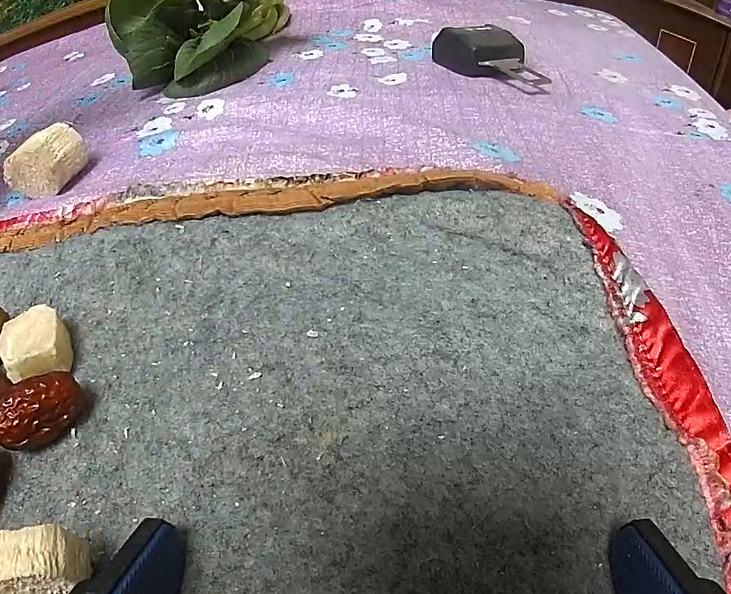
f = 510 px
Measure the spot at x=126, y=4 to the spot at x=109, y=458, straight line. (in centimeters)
33.0 centimeters.

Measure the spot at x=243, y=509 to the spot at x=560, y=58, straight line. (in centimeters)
38.1 centimeters.

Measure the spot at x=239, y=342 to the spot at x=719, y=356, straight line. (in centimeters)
15.9 centimeters.

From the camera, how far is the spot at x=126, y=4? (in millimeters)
296 millimeters.

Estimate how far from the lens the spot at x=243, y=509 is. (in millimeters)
112 millimeters.

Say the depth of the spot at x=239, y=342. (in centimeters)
15.0 centimeters.

